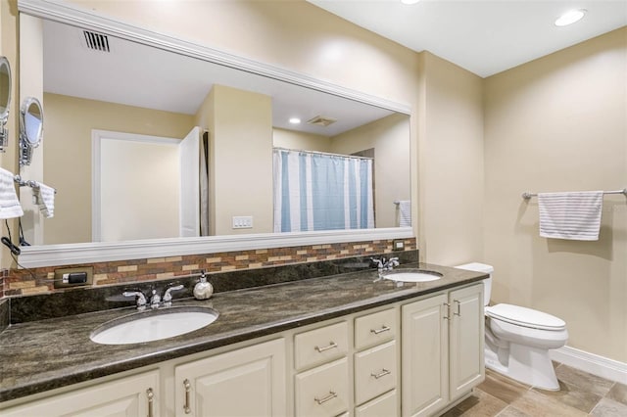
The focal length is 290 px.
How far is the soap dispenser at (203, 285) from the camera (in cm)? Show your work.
Edge pixels: (202, 270), (202, 300)
Real size ≈ 14.3 cm
Size in pixels = 300 − 270 = 30 px
Depth = focal length × real size / size in pixels = 290 × 14.3 / 30 = 138.2 cm
